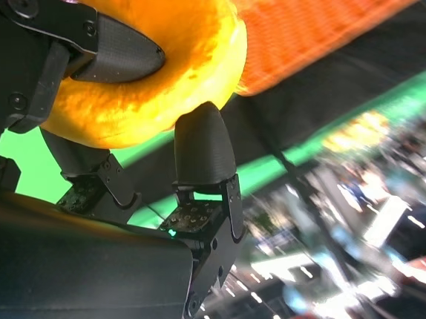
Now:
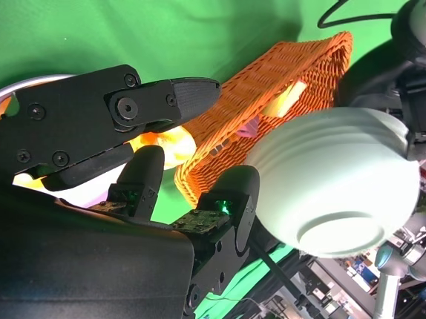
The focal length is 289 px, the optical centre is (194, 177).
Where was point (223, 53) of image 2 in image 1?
out of view
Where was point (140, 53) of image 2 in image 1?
out of view
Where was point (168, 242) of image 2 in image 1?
on the gripper
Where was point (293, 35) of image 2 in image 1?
out of view
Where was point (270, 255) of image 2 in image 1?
[284, 154]
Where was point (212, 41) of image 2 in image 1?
out of view
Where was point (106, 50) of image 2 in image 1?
out of view
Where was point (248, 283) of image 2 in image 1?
[253, 178]
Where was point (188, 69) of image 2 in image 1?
out of view
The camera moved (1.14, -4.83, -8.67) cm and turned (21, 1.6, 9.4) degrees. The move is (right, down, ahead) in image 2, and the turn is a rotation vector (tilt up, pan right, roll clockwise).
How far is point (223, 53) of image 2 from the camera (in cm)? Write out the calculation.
Same point in image 1: out of view, so can't triangulate
Depth ≈ 36.3 cm
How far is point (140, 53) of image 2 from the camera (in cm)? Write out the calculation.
Same point in image 1: out of view, so can't triangulate
Depth ≈ 29.9 cm
